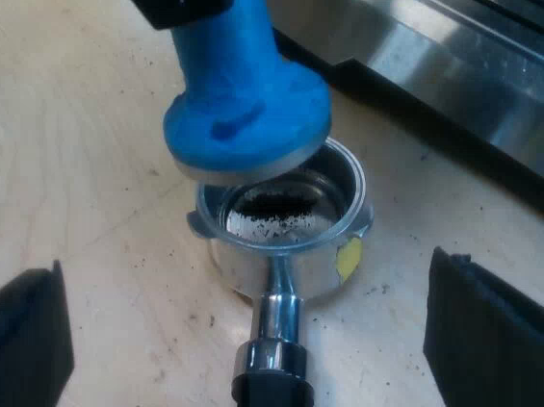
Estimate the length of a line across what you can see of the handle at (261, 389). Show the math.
Actual span ≈ 2.4 cm
Endpoints: (232, 389), (312, 389)
Span in pixels = 312 - 232 = 80 px
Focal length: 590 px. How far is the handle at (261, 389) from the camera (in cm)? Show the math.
Distance = focal length * actual span / span in pixels = 590 * 2.4 / 80 = 17.7 cm
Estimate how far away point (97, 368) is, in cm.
20.7
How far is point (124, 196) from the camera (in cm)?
25.4
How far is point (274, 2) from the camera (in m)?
0.286
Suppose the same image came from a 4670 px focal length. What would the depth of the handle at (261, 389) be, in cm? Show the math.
Distance = focal length * actual span / span in pixels = 4670 * 2.4 / 80 = 140.1 cm
